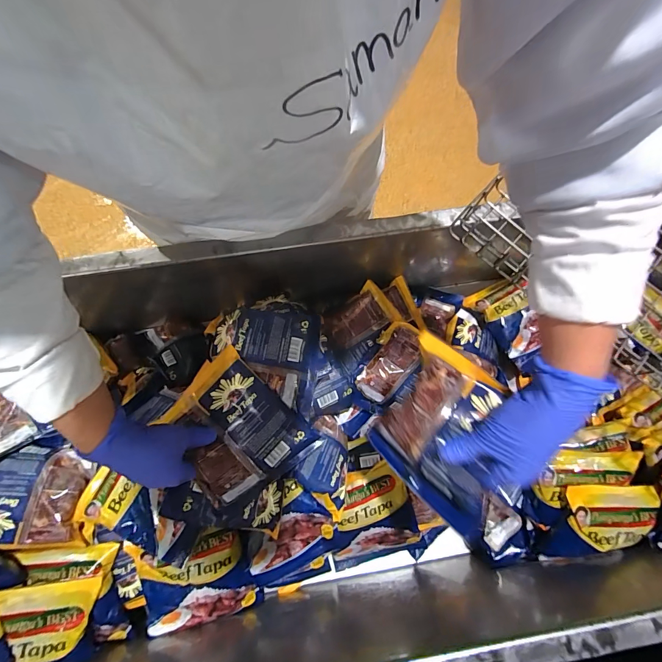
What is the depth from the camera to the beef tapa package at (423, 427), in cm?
35.4
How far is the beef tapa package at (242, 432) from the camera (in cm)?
43.2
